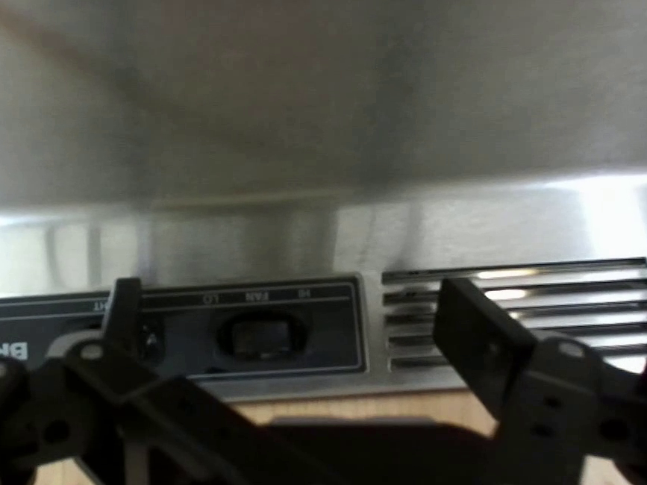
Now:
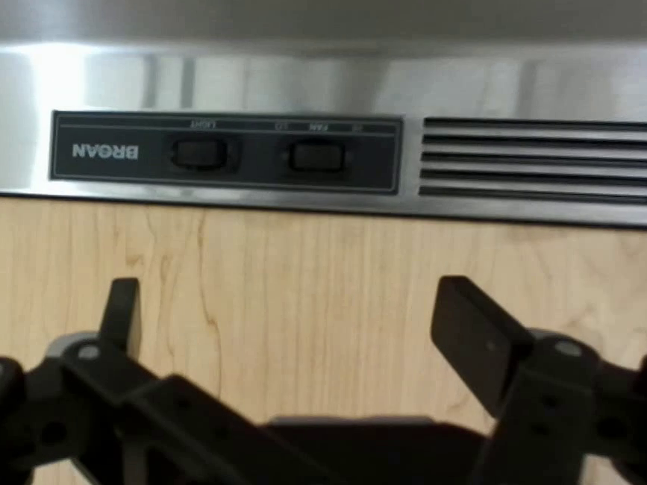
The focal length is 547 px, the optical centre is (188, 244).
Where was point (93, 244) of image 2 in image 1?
out of view
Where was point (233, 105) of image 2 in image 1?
[151, 278]
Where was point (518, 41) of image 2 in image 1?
[474, 178]
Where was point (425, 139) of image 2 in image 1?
[387, 299]
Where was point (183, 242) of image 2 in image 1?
hidden
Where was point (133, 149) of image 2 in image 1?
[20, 347]
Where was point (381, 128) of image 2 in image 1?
[333, 291]
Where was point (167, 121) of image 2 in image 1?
[63, 305]
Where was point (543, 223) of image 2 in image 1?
hidden
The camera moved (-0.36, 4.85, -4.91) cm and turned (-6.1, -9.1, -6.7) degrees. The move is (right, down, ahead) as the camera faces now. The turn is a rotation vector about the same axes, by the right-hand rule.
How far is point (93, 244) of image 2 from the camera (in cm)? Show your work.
Same point in image 1: out of view, so can't triangulate
Depth ≈ 23.7 cm
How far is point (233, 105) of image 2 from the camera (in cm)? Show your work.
Same point in image 1: (151, 278)
Lens distortion: small
Without the rotation = (151, 278) rotated by (6.1, 9.1, 6.7) degrees = (238, 220)
Disparity in y = 220 − 105 = 115 px
Pixels from centre = 220 − 244 = -24 px
Depth = (focal length × move down − pixels from centre × move ahead) / disparity = (547 × 4.85 − (-24) × (-4.91)) / 115 = (2652.95 − 117.84) / 115 = 2535.11 / 115 = 22.0 cm
